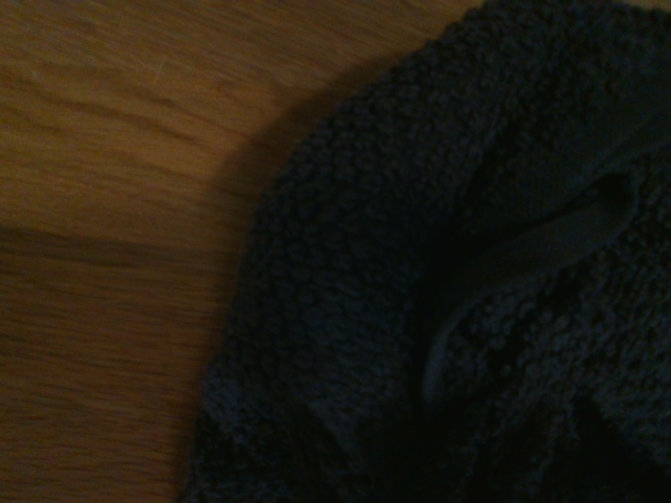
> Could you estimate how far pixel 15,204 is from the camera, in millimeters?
Roughly 192 mm from the viewpoint.
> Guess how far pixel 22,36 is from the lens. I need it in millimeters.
Approximately 194 mm.
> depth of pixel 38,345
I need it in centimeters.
It's roughly 19.1 cm from the lens.
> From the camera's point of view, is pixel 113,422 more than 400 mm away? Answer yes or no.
No
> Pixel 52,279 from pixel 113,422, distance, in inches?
1.9 in
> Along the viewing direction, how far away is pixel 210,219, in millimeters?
Roughly 200 mm.
